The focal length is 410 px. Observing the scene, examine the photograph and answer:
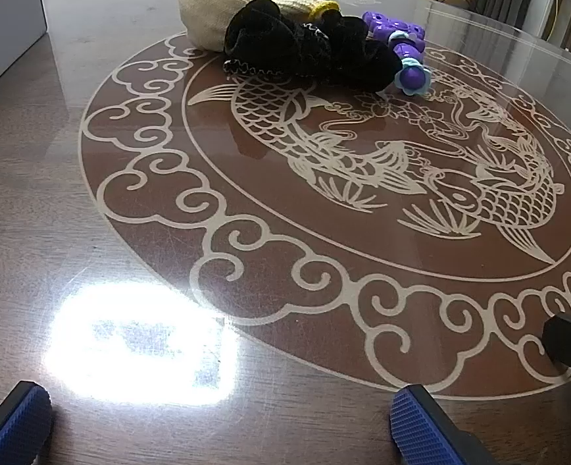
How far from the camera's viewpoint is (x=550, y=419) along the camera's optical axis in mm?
112

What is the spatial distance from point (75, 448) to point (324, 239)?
0.110 m

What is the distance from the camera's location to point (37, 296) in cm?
12.0

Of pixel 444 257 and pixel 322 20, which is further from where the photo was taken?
pixel 322 20

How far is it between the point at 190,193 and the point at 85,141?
0.221 feet

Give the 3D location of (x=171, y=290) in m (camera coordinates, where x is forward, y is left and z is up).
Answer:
(0.129, 0.037, -0.019)

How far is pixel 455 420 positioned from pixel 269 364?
2.48 inches

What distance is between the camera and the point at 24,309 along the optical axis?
4.53 inches

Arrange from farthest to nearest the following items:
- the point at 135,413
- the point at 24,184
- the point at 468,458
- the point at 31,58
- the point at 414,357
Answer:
the point at 31,58, the point at 24,184, the point at 414,357, the point at 135,413, the point at 468,458

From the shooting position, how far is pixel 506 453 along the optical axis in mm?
104

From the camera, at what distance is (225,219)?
0.499 feet

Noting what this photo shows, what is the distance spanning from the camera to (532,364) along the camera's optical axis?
126 mm

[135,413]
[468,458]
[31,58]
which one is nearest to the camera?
[468,458]

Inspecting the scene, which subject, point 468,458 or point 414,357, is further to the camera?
point 414,357

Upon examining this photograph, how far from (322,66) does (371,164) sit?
7.0cm

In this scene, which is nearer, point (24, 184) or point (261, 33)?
point (24, 184)

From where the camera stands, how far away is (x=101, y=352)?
4.35 inches

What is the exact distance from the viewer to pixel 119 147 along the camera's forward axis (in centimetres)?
17.6

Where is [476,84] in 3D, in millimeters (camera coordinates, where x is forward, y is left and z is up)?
(280, -153, 117)

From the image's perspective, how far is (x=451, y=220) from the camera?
0.170 metres

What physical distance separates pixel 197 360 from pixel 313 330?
3.7 cm

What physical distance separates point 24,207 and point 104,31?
8.07 inches

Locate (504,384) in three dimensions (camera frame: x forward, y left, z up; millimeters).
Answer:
(120, -79, -50)
